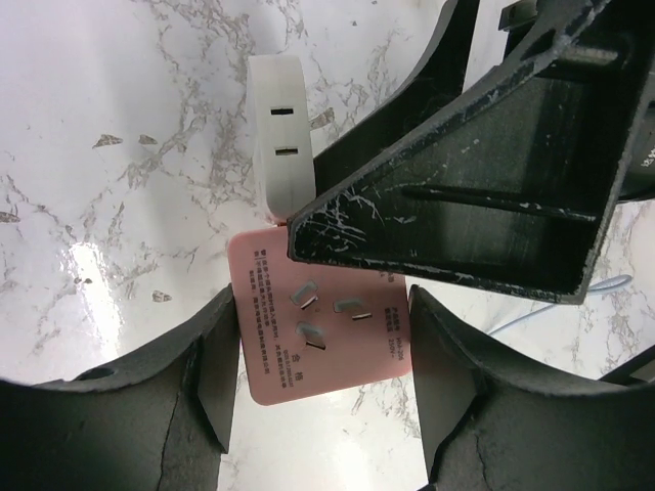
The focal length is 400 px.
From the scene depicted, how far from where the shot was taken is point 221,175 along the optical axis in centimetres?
24.3

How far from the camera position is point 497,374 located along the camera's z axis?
7.2 cm

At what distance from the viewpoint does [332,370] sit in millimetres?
138

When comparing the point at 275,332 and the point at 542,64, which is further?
the point at 275,332

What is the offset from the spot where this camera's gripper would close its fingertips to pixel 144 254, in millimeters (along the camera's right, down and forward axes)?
(-107, -15, 81)

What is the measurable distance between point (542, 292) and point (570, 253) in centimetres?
1.3

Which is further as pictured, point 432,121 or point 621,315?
point 621,315

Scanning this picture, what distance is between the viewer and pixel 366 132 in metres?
0.186

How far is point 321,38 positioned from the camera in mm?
262

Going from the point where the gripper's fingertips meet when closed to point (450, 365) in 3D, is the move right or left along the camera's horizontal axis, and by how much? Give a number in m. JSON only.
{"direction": "right", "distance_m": 0.029}

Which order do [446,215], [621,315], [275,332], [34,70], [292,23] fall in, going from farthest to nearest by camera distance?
[621,315] > [292,23] > [34,70] > [275,332] > [446,215]

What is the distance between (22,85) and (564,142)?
0.245m

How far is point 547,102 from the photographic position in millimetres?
101

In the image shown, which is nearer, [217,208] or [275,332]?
[275,332]

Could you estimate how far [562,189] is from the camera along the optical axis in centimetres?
10.7

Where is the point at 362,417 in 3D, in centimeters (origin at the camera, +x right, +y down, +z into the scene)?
(2.2, 12.7, 29.8)

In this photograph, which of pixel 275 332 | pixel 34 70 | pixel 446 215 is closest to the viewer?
pixel 446 215

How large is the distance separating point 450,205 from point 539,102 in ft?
0.110

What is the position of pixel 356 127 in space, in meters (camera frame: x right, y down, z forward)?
(0.011, -0.055, 0.185)

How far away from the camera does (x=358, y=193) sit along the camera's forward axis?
0.107m

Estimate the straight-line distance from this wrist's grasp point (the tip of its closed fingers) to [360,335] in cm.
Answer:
1.9

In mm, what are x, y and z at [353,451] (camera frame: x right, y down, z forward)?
(15, 152, 297)

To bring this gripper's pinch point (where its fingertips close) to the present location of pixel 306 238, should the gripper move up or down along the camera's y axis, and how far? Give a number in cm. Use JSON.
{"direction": "up", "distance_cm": 2.1}

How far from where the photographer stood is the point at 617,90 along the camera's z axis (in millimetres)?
95

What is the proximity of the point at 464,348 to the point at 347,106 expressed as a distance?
0.219 m

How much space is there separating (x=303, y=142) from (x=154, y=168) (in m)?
0.137

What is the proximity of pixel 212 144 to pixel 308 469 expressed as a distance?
23.1 centimetres
